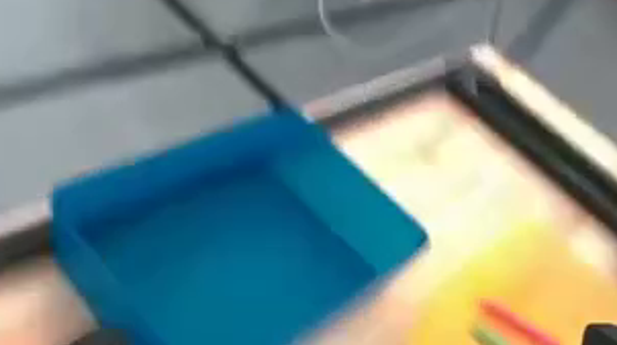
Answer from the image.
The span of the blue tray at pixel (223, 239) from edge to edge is 18 cm.
